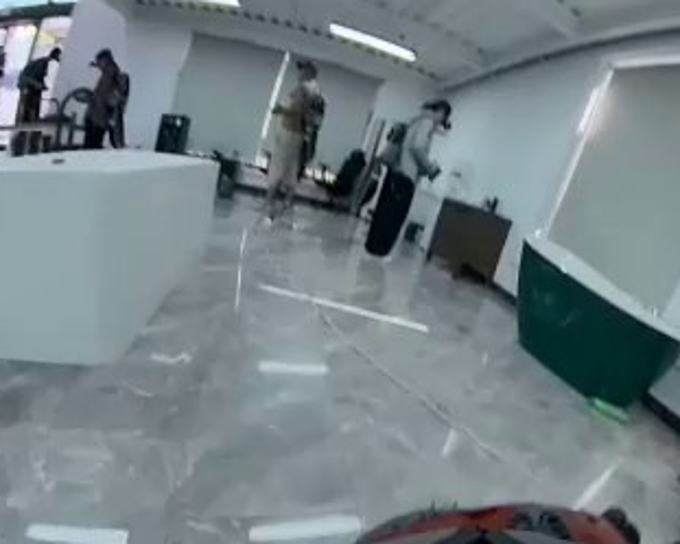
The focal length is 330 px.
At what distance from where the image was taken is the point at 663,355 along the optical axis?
0.99 metres

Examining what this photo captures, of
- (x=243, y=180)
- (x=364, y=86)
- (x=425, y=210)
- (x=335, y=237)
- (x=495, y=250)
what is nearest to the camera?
(x=495, y=250)

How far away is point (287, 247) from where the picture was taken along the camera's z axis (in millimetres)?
2909

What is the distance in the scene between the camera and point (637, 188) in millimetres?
1862

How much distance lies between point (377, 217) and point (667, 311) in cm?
248.9

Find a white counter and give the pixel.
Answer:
(66,256)

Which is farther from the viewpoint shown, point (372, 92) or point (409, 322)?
point (372, 92)

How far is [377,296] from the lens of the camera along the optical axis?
2156 mm

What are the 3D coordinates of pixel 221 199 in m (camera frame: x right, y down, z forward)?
(-1.614, -0.997, 4.867)

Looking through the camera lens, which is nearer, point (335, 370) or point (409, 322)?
point (335, 370)

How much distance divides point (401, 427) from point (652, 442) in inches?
50.59

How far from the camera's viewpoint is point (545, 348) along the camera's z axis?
1.56 m

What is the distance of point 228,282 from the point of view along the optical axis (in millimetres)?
1888

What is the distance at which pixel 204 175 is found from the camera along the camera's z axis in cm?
194.8

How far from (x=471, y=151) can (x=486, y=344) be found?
11.428 feet

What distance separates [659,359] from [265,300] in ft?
6.49

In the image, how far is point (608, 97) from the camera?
2275mm

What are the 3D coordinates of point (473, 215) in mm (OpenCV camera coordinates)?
(1291, -626, 3221)
